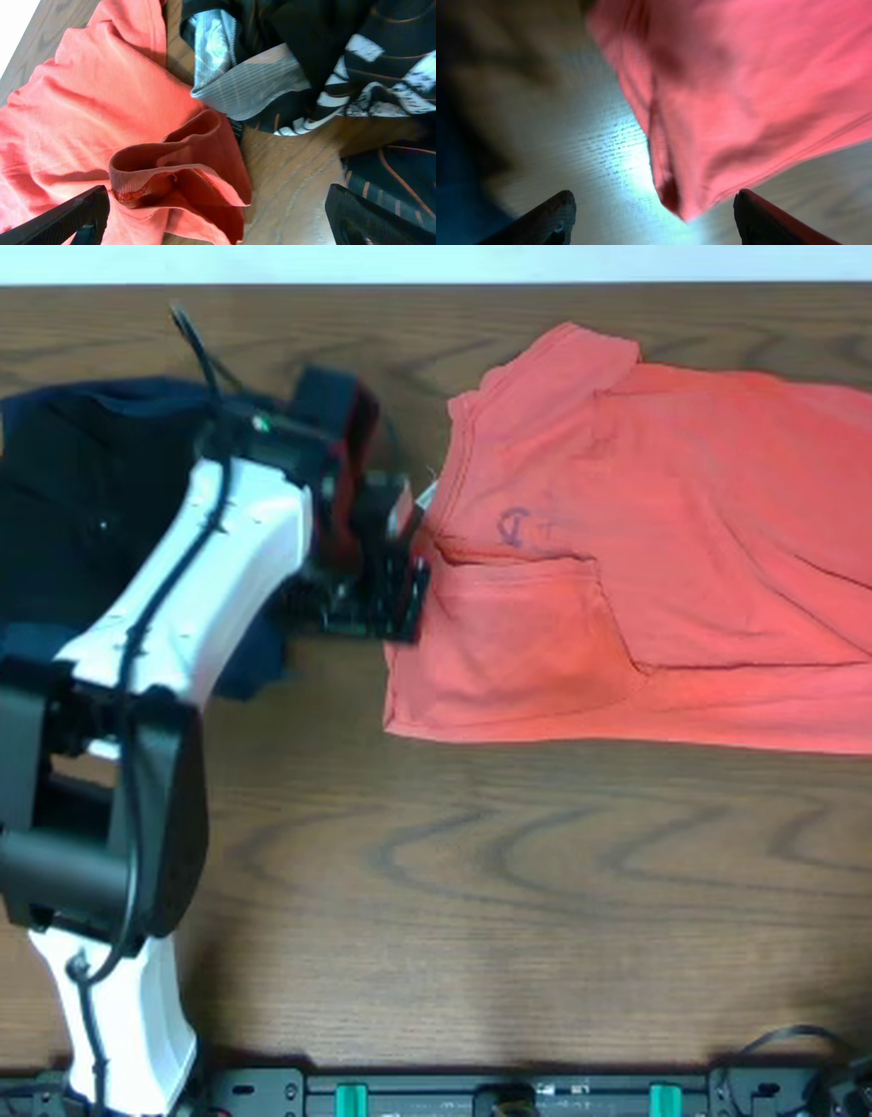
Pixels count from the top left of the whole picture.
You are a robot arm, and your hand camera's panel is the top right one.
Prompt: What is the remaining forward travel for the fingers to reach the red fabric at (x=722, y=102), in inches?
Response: The approach-axis offset between the TCP and the red fabric at (x=722, y=102) is 2.7 inches.

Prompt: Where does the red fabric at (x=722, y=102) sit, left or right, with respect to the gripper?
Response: Relative to the gripper, the red fabric at (x=722, y=102) is on the right.

